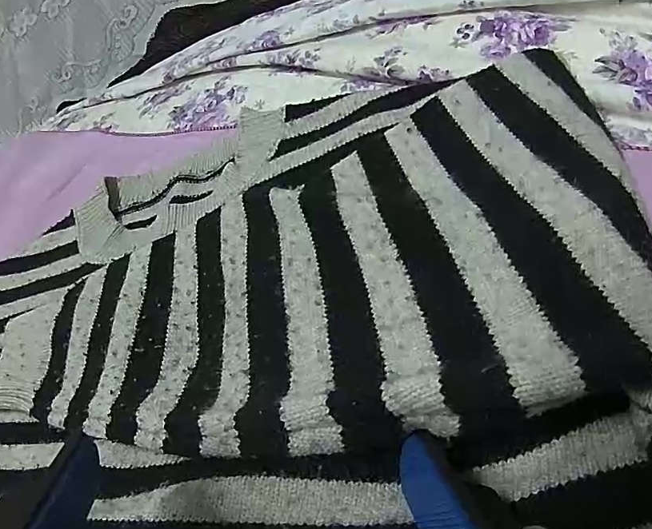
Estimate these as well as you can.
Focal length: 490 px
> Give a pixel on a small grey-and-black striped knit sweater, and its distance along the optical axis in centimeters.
column 329, row 326, 14.9 cm
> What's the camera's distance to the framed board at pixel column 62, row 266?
I don't see a framed board.
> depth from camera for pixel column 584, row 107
The camera is separated from pixel column 584, row 107 by 15.5 cm.
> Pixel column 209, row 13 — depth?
By my estimate, pixel column 209, row 13 is 52.1 cm from the camera.
